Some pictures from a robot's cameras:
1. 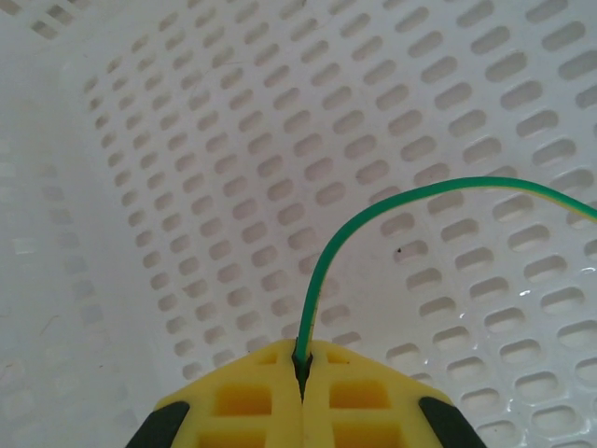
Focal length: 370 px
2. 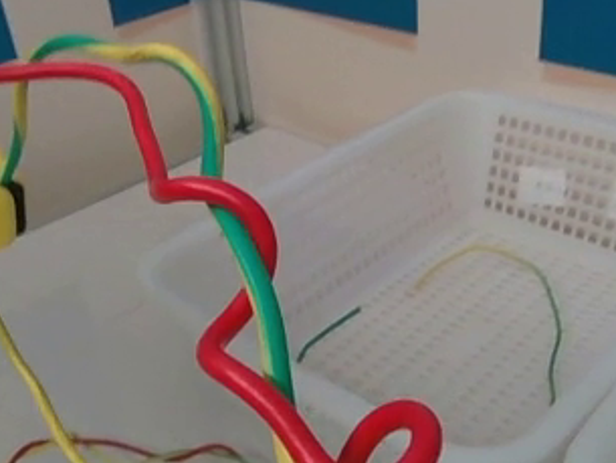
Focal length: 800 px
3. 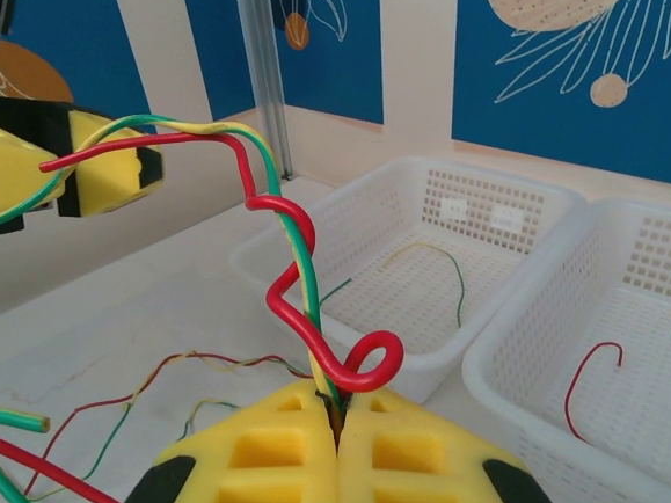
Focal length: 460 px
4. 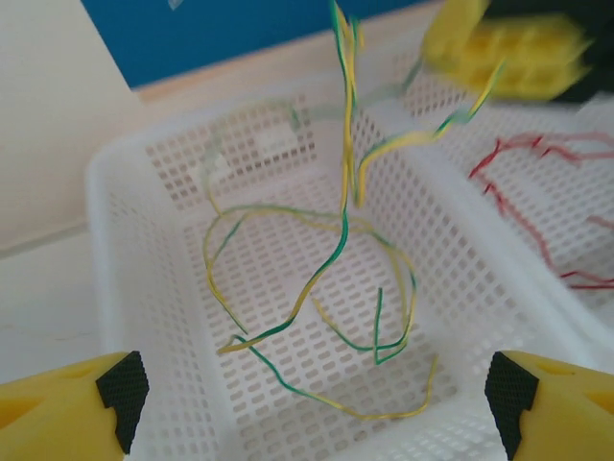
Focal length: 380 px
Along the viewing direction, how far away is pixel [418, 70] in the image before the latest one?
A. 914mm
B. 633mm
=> B. 633mm
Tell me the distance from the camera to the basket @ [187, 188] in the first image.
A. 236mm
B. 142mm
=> B. 142mm
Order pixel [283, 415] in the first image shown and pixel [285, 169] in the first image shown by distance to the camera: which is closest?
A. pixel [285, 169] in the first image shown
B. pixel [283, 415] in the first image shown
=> B. pixel [283, 415] in the first image shown
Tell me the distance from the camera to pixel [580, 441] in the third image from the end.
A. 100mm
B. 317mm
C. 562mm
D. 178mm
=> B. 317mm
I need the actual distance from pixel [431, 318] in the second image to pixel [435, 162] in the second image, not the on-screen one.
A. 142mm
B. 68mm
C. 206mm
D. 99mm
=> A. 142mm
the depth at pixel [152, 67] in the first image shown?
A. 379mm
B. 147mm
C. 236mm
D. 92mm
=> B. 147mm
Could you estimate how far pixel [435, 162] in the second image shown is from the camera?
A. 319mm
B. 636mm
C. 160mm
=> B. 636mm
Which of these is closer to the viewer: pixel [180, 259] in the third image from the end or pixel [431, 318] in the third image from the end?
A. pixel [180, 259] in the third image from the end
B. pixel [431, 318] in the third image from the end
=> A. pixel [180, 259] in the third image from the end
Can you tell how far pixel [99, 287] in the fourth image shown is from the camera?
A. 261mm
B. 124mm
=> A. 261mm
